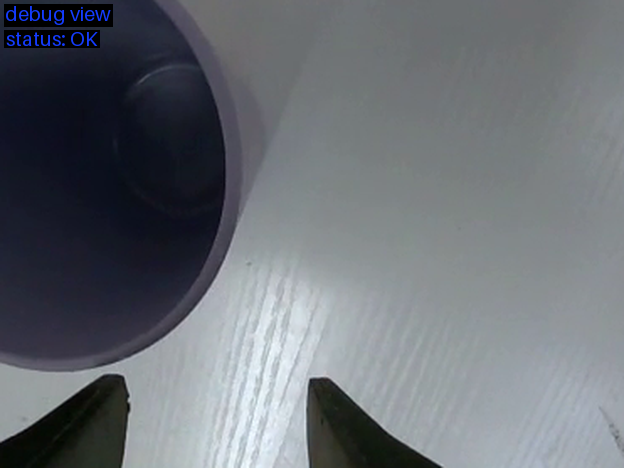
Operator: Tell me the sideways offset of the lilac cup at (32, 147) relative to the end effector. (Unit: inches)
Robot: left 2.3
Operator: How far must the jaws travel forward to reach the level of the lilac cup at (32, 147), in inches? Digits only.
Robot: 3.5
